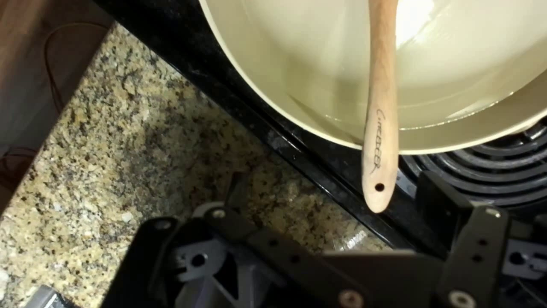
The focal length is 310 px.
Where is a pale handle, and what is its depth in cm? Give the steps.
Position in the image: (380, 144)
Endpoints: (368, 106), (397, 106)
Apparent size = 397 - 368 = 29 px
Actual size ≈ 1.8 cm
Depth = focal length * actual size / apparent size = 310 * 1.8 / 29 = 19.2 cm
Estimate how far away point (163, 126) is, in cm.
35.8
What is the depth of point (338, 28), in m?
0.24
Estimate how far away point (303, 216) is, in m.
0.38
